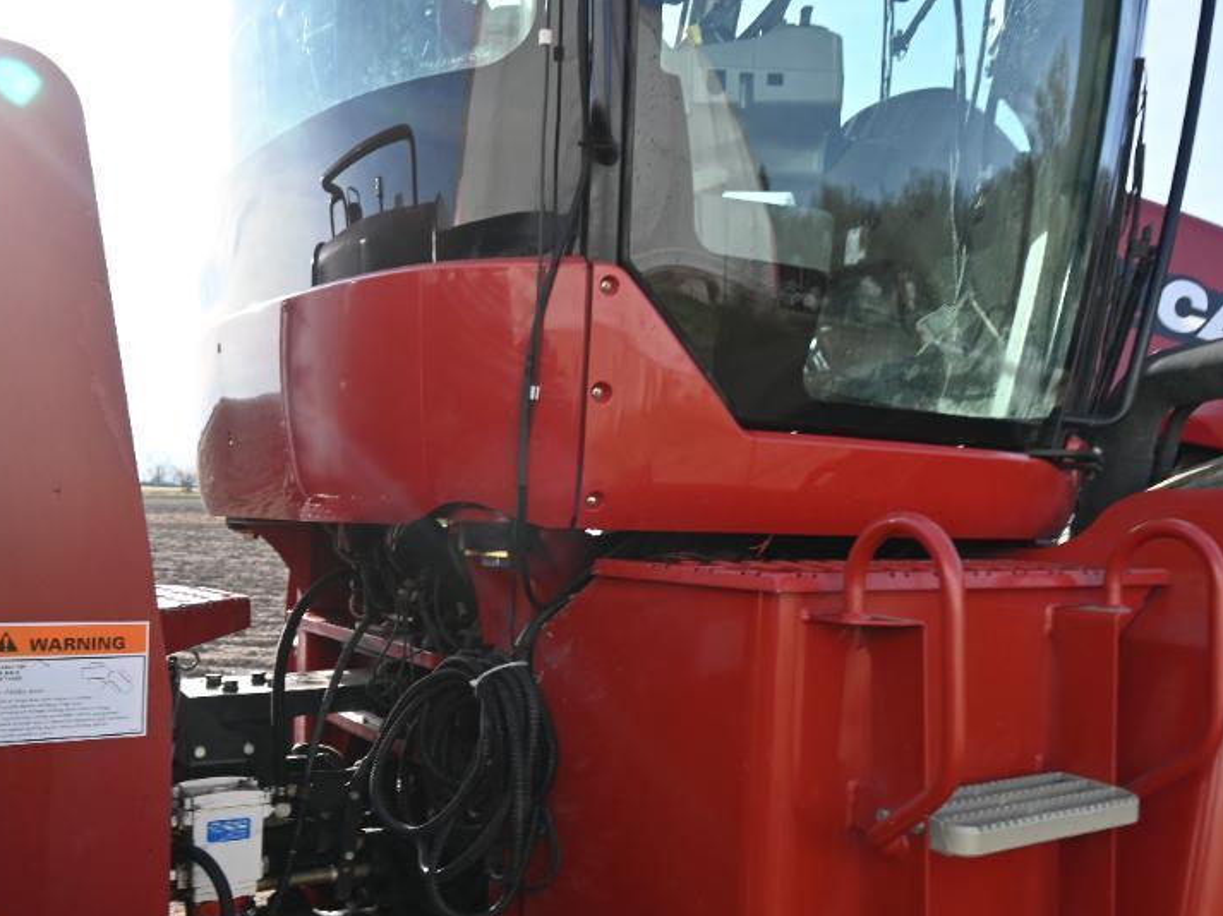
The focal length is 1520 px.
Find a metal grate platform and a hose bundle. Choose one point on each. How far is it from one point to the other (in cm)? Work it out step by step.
Metal grate platform: at (1028, 813), depth ≈ 226.2 cm
Hose bundle: at (467, 777), depth ≈ 250.1 cm
Offset across the image ≈ 86.0 cm
Depth offset = 250.1 − 226.2 = 23.9 cm
Total distance = √(offset across the image² + depth offset²) = √(86.0² + 23.9²) = 89.3 cm
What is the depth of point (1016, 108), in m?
2.840
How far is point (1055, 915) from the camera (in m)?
2.493
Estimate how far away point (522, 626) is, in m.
2.665
